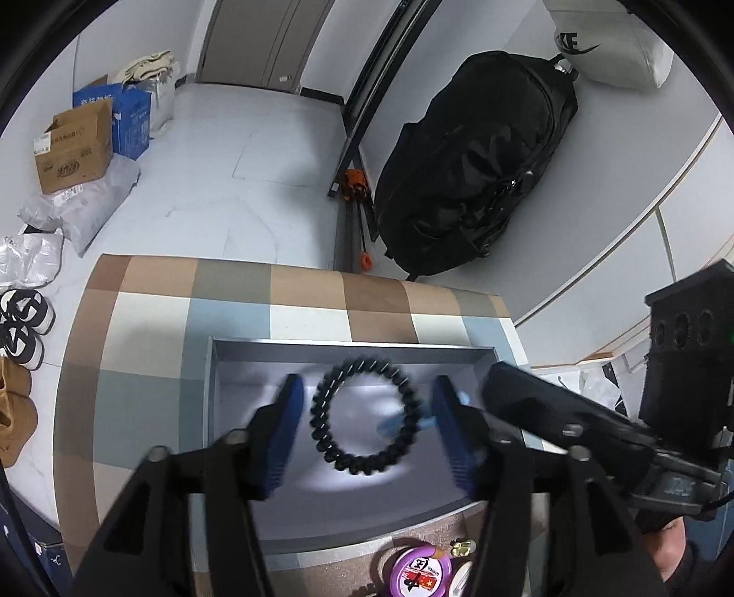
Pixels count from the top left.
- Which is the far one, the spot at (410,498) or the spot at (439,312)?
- the spot at (439,312)
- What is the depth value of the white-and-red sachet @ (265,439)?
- not found
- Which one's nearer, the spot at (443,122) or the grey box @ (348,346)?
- the grey box @ (348,346)
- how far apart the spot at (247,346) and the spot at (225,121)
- 159.6cm
